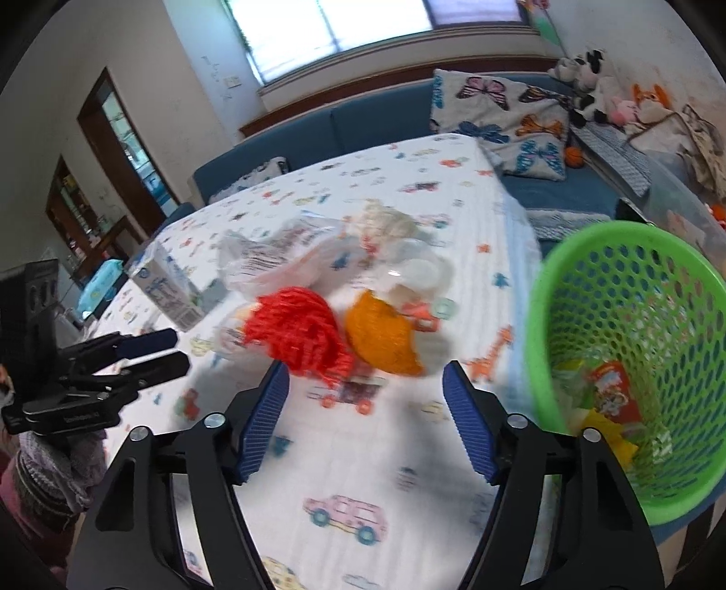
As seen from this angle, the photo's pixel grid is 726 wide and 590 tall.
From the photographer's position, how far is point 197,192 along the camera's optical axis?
1.571 metres

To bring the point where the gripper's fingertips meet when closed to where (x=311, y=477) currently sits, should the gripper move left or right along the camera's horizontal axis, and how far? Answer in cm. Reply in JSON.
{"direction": "left", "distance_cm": 3.7}

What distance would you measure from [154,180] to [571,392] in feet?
11.274

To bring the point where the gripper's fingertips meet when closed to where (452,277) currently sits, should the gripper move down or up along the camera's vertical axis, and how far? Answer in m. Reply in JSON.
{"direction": "up", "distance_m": 0.050}

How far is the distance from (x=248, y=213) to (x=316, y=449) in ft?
1.549

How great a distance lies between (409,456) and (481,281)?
145mm

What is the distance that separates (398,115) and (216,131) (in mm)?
1155

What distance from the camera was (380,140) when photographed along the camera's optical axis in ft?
3.773

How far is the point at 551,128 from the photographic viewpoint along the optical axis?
77.6 cm

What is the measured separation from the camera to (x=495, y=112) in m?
0.830

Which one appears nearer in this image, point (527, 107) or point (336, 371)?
point (336, 371)

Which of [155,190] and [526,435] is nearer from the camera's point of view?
[526,435]

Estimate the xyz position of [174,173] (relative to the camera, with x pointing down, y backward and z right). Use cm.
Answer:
(-90.3, -160.3, -143.4)

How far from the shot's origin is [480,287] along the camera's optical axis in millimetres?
211

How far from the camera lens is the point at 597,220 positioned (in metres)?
0.576

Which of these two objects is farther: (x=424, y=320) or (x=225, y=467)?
(x=424, y=320)

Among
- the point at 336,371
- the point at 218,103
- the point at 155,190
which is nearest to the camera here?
the point at 336,371

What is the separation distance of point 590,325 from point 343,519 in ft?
1.141

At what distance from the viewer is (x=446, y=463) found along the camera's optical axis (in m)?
0.135

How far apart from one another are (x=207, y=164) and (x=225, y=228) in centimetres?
135.5

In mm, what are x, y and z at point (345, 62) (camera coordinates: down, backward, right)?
(-1553, -1404, -136)

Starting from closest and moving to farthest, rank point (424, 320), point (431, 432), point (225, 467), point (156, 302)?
1. point (225, 467)
2. point (431, 432)
3. point (424, 320)
4. point (156, 302)

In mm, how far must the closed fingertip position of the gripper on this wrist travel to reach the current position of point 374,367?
70

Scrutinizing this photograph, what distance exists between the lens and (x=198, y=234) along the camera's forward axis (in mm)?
559

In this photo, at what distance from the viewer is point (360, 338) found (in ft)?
0.584

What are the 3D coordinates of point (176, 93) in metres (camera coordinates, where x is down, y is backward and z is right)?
(-1.289, -1.138, -1.219)

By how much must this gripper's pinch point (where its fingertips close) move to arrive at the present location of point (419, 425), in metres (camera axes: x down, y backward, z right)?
(0.045, -0.028, 0.032)
